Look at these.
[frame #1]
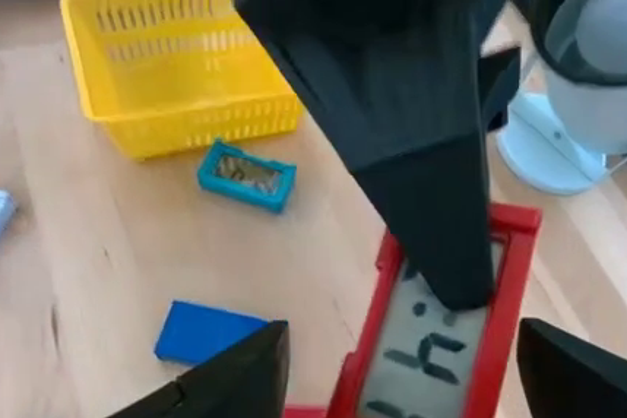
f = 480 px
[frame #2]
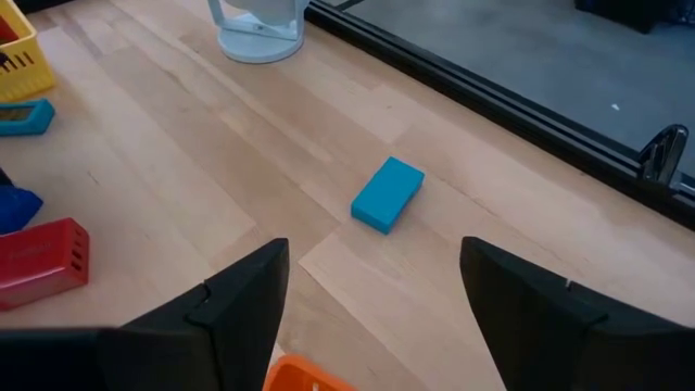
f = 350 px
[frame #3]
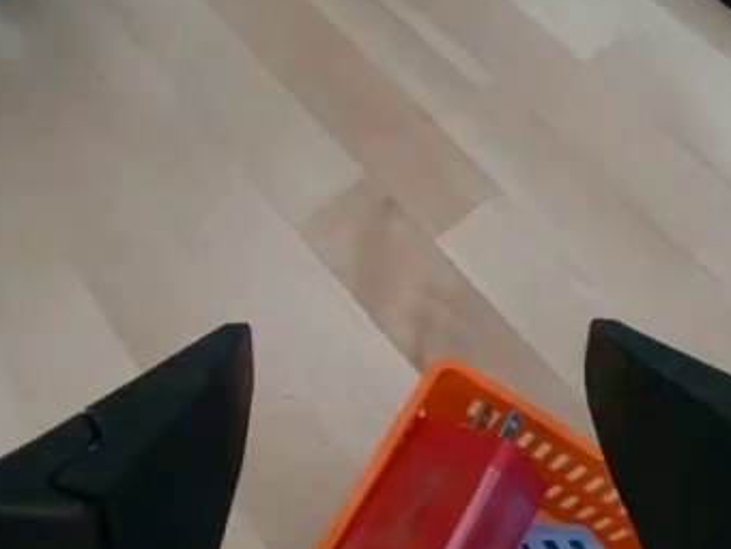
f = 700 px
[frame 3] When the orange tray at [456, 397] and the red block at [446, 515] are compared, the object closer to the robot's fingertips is the red block.
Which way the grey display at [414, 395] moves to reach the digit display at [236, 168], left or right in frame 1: left.
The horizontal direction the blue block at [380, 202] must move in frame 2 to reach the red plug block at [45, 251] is left.
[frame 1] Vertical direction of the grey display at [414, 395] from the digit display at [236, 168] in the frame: down
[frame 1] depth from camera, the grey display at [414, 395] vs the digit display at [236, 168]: closer
